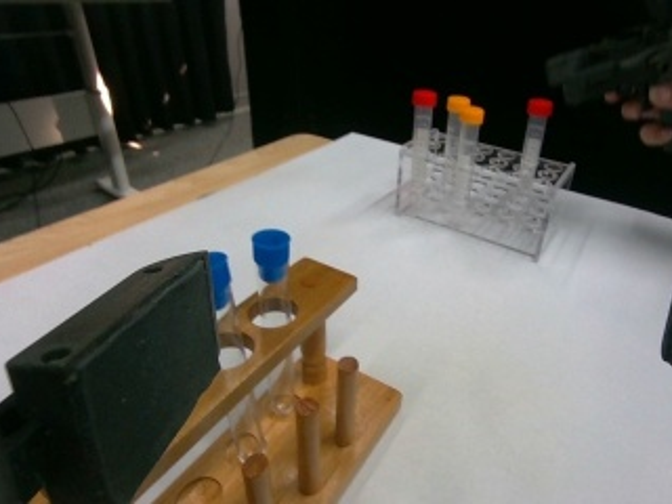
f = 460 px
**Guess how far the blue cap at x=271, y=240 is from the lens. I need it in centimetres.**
19.6

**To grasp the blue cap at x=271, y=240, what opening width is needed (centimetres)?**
1.4

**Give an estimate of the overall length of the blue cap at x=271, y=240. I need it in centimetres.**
2.3

